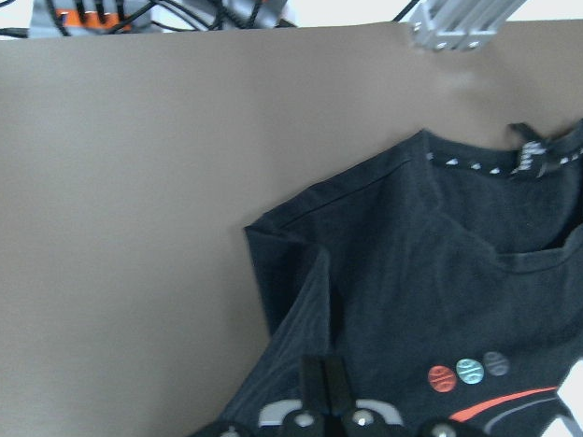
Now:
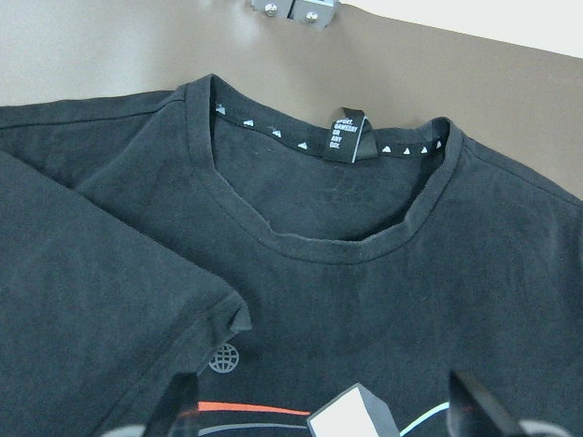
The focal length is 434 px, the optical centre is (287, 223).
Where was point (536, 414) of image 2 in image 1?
out of view
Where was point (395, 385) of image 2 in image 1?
out of view
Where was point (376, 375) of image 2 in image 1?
out of view
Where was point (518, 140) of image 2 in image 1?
out of view
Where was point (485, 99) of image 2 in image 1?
out of view
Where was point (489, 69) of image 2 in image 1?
out of view
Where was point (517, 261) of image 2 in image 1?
out of view
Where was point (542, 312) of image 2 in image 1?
out of view
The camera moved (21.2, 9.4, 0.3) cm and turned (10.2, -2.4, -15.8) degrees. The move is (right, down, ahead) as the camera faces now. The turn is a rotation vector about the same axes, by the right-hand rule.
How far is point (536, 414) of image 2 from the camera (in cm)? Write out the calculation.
Same point in image 1: out of view, so can't triangulate
Depth by eye ≈ 29.9 cm
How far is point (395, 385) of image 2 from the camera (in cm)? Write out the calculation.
Same point in image 1: out of view, so can't triangulate
Depth by eye ≈ 27.9 cm
